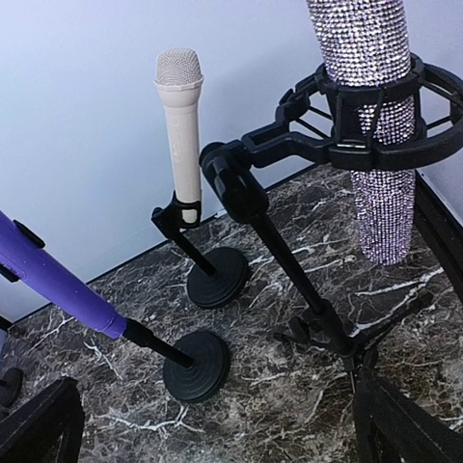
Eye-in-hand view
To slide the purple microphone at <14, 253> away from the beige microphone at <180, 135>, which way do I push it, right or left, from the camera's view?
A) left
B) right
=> A
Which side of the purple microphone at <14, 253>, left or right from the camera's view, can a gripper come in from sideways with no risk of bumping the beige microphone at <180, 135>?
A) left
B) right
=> A
